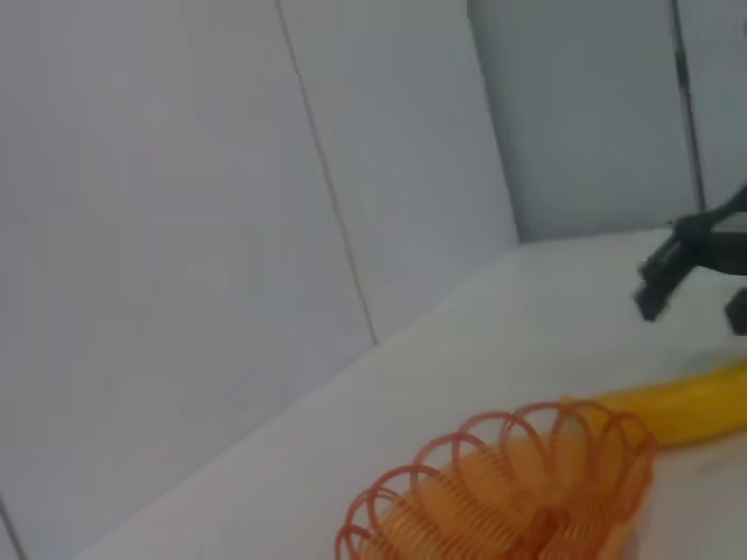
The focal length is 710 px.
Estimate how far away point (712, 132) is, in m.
0.85
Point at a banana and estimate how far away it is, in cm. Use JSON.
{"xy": [689, 403], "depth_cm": 42.7}
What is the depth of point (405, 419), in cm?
57.5
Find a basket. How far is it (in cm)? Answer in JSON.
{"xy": [514, 491], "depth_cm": 39.0}
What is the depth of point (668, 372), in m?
0.53
